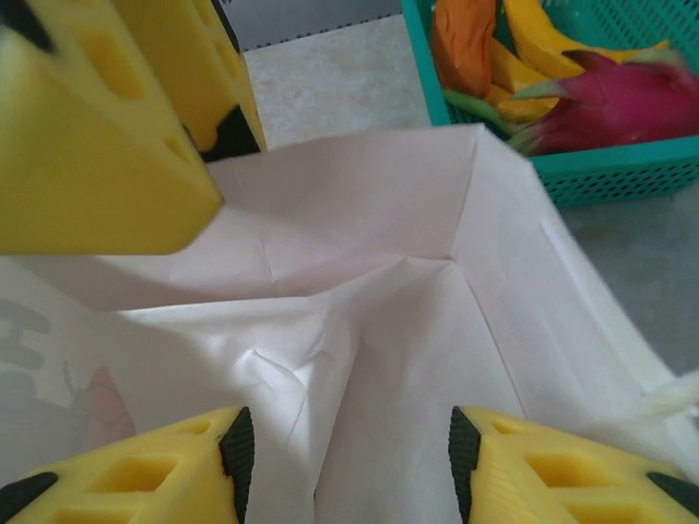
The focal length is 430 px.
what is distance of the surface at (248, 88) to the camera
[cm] 11.4 cm
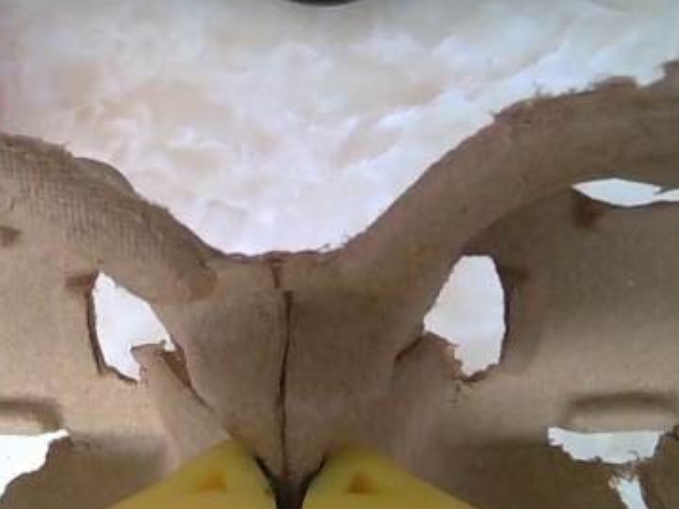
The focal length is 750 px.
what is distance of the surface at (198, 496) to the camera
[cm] 7.7 cm
